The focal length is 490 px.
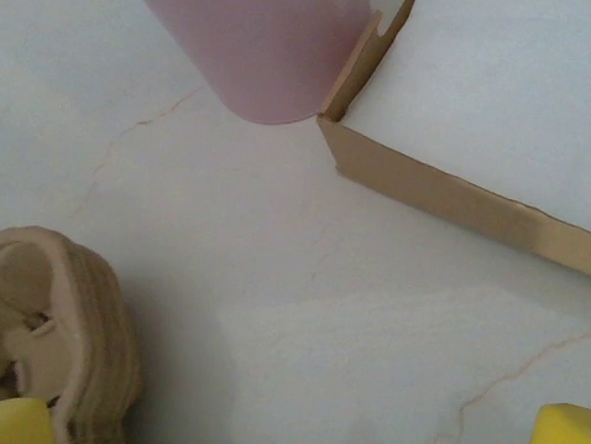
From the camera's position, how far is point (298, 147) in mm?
278

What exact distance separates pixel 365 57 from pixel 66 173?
8.63 inches

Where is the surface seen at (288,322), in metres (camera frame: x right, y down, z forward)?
(-0.003, 0.050, 0.242)

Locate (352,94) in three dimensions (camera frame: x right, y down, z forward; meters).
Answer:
(0.027, -0.060, 0.235)

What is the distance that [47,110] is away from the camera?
0.36 m

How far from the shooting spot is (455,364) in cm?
21.1

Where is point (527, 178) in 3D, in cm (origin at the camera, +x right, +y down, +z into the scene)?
(9.4, -1.7, 19.9)

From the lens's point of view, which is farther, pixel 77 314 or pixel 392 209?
pixel 392 209

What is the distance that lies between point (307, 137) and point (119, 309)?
138 millimetres

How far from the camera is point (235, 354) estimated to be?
0.24 meters

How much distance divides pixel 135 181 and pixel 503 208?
0.720ft

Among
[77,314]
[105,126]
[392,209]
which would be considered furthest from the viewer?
[105,126]

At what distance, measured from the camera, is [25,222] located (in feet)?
1.07

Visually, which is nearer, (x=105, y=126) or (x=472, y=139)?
(x=472, y=139)

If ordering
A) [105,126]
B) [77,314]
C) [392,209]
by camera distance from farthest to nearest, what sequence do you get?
1. [105,126]
2. [392,209]
3. [77,314]

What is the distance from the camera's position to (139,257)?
28.6 centimetres

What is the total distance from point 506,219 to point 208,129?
0.19 meters

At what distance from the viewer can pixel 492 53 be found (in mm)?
226

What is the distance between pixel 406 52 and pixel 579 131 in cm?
8.5

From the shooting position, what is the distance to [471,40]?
0.23m

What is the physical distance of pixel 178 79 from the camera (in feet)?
1.08

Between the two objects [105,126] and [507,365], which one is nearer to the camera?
[507,365]
